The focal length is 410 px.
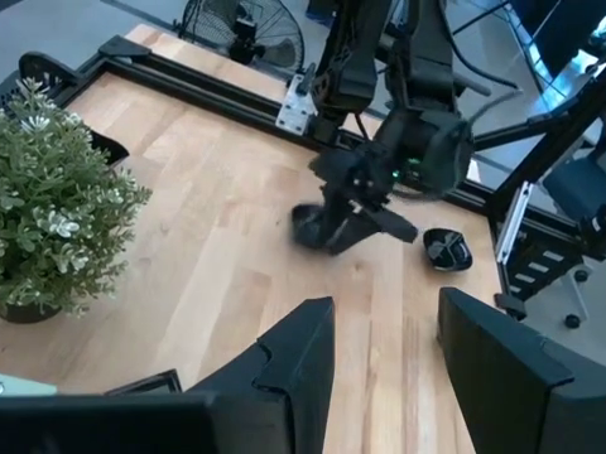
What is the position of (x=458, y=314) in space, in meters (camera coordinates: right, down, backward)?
(0.034, 0.019, -0.086)

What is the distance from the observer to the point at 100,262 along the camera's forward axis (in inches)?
13.63

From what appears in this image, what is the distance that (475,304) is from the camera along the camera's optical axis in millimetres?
89

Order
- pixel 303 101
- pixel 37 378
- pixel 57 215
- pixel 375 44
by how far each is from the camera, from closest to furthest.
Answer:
pixel 57 215 → pixel 37 378 → pixel 375 44 → pixel 303 101

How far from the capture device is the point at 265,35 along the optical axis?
1792 mm

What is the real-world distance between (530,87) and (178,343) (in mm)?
3982

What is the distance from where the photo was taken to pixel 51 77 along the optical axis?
0.612m

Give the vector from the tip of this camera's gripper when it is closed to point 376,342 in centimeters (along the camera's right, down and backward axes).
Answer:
(7.3, 12.8, -40.6)

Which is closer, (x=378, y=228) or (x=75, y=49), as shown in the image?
(x=378, y=228)

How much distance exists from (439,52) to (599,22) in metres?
3.866

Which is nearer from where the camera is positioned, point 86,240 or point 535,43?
point 86,240

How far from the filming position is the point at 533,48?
3814 millimetres

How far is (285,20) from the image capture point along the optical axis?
1.743 meters

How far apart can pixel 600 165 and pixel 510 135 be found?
1498 millimetres

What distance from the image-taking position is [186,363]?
16.99 inches

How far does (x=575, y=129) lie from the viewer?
0.603 meters

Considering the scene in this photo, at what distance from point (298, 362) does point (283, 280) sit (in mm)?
468

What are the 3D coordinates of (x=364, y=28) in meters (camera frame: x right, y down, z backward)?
(0.087, -0.281, -0.573)

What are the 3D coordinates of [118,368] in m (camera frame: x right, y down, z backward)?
(-0.177, 0.138, -0.412)

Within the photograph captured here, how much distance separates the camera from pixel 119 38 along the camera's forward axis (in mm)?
709

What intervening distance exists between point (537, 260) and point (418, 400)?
0.487 metres

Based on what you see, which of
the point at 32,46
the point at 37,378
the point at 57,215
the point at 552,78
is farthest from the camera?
the point at 552,78

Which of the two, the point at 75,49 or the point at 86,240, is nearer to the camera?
the point at 86,240

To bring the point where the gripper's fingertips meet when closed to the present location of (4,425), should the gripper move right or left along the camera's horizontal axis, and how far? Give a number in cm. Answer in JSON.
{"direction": "left", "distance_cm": 4.8}

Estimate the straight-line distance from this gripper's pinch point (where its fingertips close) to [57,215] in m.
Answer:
0.291

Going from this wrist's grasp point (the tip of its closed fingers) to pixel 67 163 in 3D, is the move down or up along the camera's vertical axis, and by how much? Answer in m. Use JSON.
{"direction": "up", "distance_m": 0.067}

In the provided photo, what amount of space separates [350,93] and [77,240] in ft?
1.438
